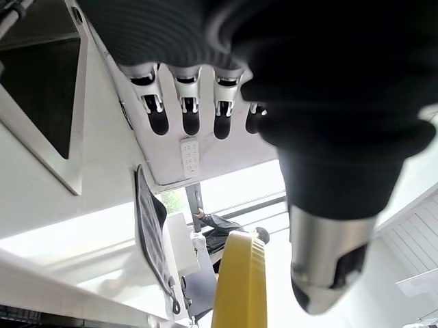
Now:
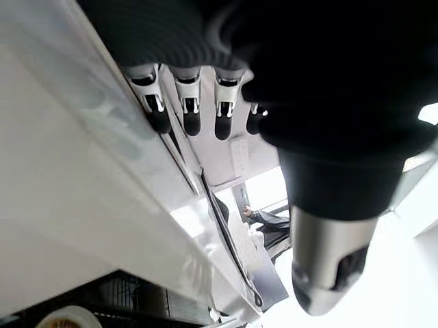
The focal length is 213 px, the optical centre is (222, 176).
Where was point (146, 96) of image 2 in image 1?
on the gripper
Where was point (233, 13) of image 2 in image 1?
on the gripper
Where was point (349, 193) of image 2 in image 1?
on the gripper
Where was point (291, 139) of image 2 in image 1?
on the gripper
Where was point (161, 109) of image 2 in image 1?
on the gripper
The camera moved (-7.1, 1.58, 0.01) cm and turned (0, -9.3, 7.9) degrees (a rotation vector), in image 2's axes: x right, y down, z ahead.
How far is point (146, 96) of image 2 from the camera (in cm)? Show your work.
Match in image 1: it moves with the camera, so can't triangulate
Depth ~ 12.6 cm
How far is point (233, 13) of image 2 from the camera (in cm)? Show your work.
Match in image 1: it moves with the camera, so can't triangulate
Depth ~ 5.9 cm
